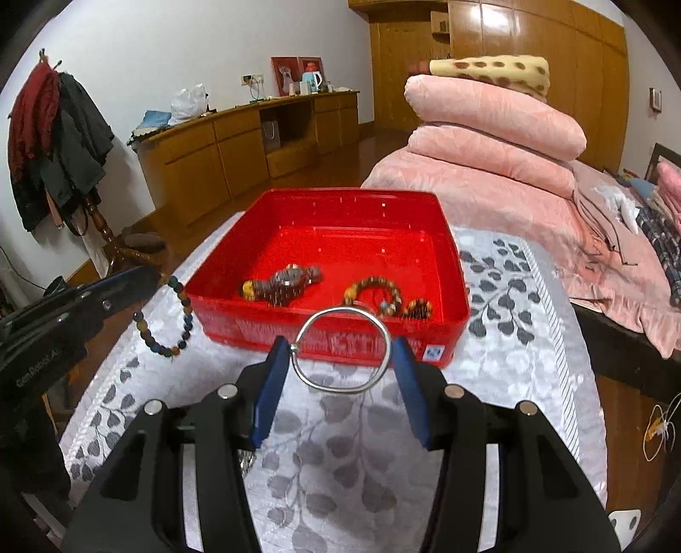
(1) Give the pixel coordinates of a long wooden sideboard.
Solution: (238, 145)
